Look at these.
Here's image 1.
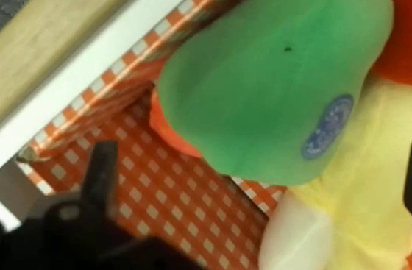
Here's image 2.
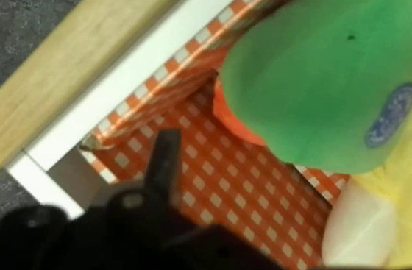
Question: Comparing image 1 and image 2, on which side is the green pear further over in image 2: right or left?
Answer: right

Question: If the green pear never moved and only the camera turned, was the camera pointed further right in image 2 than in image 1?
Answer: no

